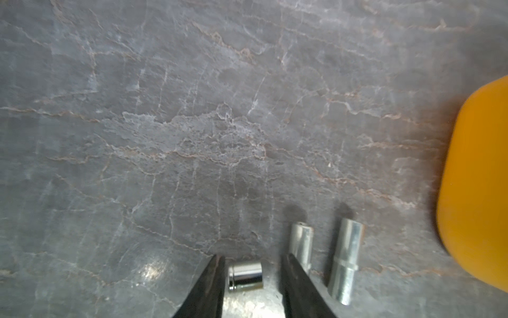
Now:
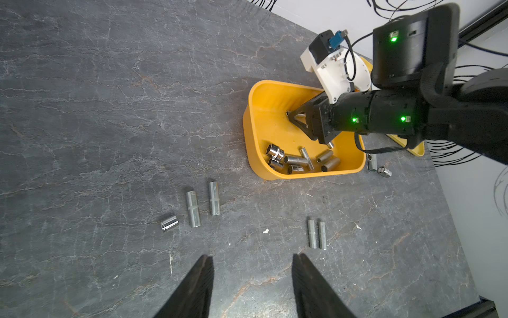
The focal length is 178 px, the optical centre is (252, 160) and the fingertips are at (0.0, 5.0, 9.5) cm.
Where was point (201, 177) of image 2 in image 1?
[328, 196]
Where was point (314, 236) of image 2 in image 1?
out of view
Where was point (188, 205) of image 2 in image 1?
[290, 249]
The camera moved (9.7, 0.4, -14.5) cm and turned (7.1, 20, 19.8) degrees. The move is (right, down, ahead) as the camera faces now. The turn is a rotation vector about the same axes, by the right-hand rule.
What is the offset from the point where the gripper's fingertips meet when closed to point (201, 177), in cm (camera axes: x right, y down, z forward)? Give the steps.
In image 1: (328, 196)
Lens distortion: small
With the camera's turn undone = (328, 196) rotated by (-7.1, -20, -19.8) degrees = (274, 199)
Disparity in x = 274 - 201 = 73 px
Pixels from centre = 274 - 252 = 22 px
Depth = (focal length · move right - pixels from centre · move ahead) / disparity = (178 · 9.7 - 22 · (-14.5)) / 73 = (1726.6 - (-319)) / 73 = 2045.6 / 73 = 28.0 cm
Right of the camera ≈ -8.0 cm
Down from the camera ≈ 2.4 cm
Offset = (right, down, depth) - fingertips = (-8.0, 2.4, 28.0) - (0.0, 5.0, 9.5) = (-8.0, -2.6, 18.5) cm
Between the fingers? no
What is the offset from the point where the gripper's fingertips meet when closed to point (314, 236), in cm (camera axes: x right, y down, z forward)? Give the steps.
In image 1: out of view, so can't triangulate
Depth ≈ 32.3 cm
Right of the camera ≈ 11.3 cm
Down from the camera ≈ 12.8 cm
Offset = (right, down, depth) - fingertips = (11.3, 12.8, 32.3) - (0.0, 5.0, 9.5) = (11.3, 7.8, 22.8) cm
Between the fingers? no
